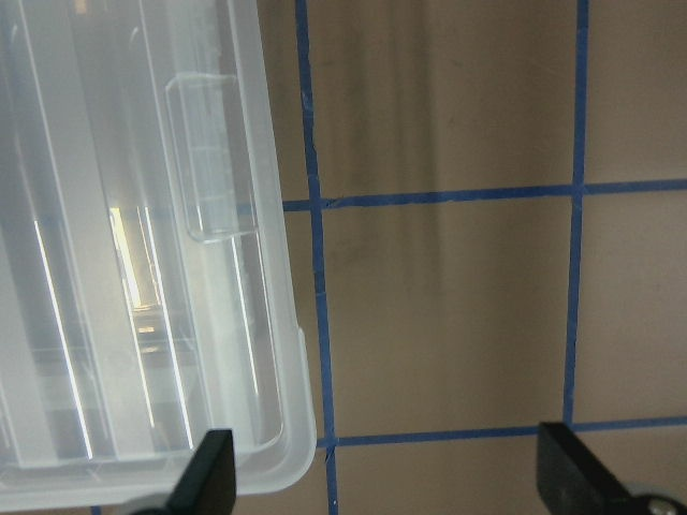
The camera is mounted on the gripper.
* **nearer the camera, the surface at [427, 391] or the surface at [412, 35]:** surface at [412, 35]
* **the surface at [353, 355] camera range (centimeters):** 48
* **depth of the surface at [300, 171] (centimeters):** 45
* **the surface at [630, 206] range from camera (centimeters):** 46
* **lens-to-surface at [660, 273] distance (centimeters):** 47
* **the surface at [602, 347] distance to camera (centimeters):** 49
